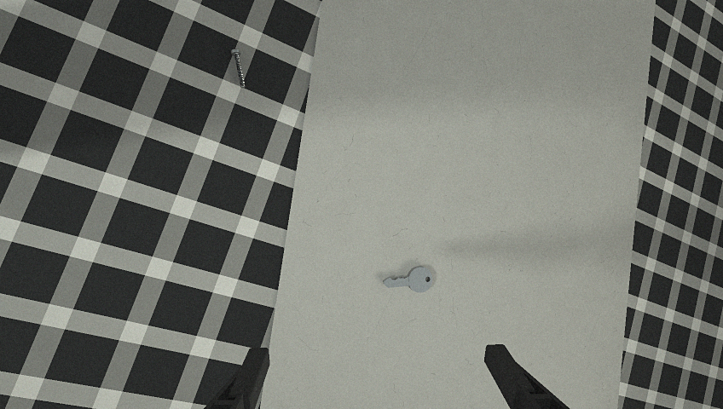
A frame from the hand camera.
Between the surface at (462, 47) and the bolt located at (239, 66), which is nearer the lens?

The bolt located at (239, 66) is in front.

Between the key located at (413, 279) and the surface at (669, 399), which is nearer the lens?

The key located at (413, 279) is in front.

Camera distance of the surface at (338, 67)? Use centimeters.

Depth: 21.8 centimeters.

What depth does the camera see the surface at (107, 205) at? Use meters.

Looks like 0.182 meters.

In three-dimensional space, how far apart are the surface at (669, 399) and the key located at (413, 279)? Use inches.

Just about 12.1 inches.

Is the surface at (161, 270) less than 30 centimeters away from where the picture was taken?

yes

